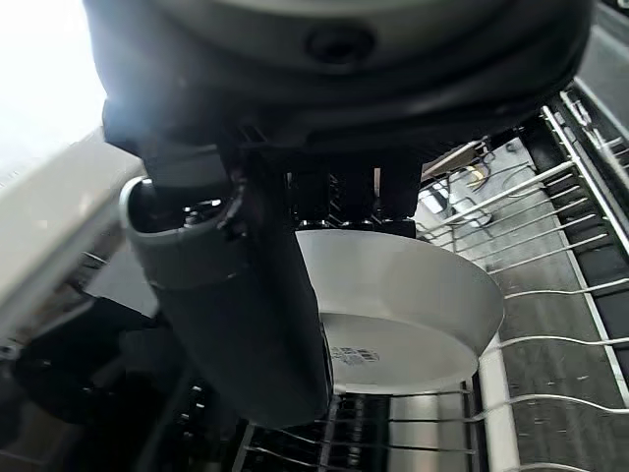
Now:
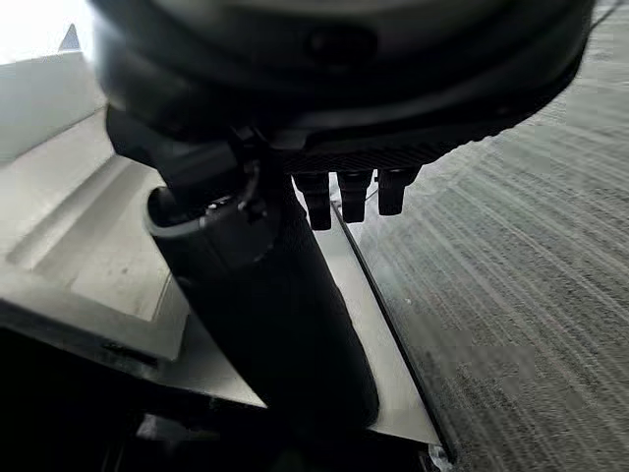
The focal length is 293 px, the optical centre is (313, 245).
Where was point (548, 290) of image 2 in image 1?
out of view
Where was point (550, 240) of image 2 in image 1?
out of view
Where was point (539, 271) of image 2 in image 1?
out of view
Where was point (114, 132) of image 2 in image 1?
on the gripper
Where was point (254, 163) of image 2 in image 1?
on the gripper
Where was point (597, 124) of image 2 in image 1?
out of view
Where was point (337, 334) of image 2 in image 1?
on the gripper
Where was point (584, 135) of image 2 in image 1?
out of view
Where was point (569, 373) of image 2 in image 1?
out of view
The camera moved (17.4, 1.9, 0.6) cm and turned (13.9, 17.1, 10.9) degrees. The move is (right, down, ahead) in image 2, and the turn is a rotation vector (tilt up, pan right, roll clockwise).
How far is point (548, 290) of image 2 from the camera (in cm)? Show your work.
In image 1: out of view, so can't triangulate
Depth by eye ≈ 43.5 cm
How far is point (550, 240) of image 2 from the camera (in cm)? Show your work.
In image 1: out of view, so can't triangulate
Depth by eye ≈ 46.7 cm
